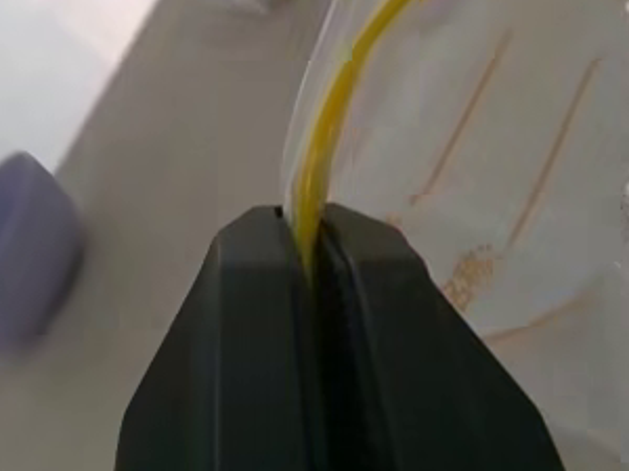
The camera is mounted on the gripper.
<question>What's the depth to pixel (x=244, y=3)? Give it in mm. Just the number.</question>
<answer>429</answer>
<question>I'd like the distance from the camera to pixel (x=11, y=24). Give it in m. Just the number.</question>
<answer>0.766</answer>
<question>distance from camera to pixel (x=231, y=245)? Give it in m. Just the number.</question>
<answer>0.082</answer>
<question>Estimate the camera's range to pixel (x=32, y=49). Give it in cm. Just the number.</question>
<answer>78.2</answer>
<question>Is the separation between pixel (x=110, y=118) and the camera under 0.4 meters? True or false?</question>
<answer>False.</answer>
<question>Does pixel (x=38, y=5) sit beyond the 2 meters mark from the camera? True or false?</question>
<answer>False.</answer>
